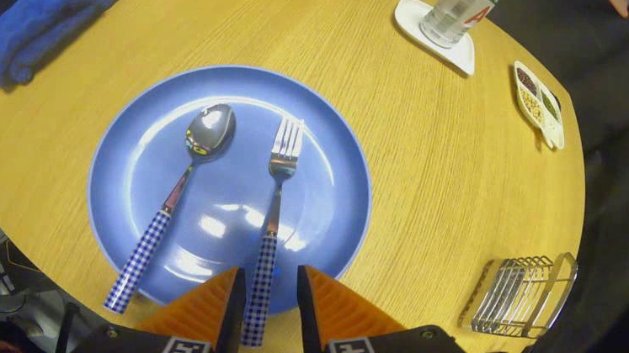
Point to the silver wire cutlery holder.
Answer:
(519, 296)

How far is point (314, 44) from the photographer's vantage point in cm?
26.7

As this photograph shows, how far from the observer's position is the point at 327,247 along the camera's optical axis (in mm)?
194

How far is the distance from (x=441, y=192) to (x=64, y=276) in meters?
0.35

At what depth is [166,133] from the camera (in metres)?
0.19

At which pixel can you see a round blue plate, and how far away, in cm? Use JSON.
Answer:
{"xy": [137, 184], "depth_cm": 17.1}

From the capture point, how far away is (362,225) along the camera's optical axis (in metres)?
0.19

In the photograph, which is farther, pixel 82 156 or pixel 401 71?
pixel 401 71

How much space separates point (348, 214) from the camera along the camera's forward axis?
20.2cm

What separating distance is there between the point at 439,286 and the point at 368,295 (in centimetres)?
7.7

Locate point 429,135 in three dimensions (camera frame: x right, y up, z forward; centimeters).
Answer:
(12.1, 4.7, 26.8)

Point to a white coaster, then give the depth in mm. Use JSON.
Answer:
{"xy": [410, 12], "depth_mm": 329}

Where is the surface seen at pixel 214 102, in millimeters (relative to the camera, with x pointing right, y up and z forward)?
(-80, 69, 206)

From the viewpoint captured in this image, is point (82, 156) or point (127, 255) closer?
point (127, 255)

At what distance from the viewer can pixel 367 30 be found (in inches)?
11.70

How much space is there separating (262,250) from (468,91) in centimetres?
33.3

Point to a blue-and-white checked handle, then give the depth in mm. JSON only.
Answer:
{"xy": [145, 251], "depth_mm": 141}

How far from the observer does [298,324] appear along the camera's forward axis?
18.5 cm

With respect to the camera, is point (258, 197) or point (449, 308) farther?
point (449, 308)

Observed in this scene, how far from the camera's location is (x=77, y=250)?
152 mm

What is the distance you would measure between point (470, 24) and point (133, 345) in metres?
0.45

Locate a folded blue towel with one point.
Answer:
(39, 25)
